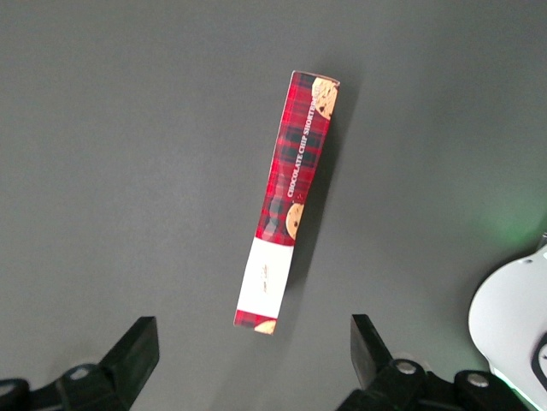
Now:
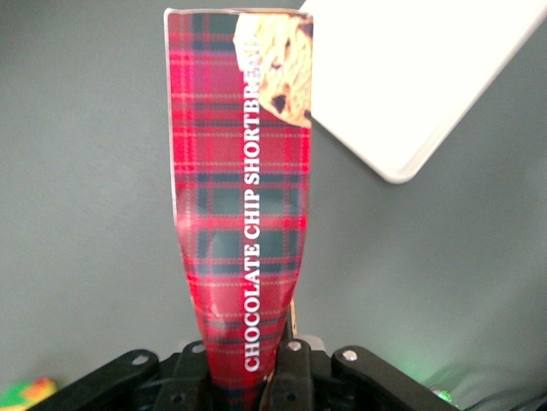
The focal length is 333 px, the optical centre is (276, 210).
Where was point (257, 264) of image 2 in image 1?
moved
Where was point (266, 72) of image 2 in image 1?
moved
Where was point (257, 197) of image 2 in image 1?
moved
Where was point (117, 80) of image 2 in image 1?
out of view
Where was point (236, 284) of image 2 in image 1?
moved
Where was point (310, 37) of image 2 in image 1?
moved
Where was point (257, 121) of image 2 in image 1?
moved
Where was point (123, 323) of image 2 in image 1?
[96, 297]
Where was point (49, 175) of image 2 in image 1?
out of view
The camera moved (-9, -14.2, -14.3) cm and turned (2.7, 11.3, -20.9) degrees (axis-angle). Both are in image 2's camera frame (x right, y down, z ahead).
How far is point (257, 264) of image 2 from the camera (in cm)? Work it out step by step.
Match in image 1: it moved, so can't triangulate
Depth by eye ≈ 9.3 cm
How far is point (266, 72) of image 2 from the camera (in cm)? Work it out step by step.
Match in image 1: it moved, so can't triangulate
Depth by eye ≈ 8.5 cm
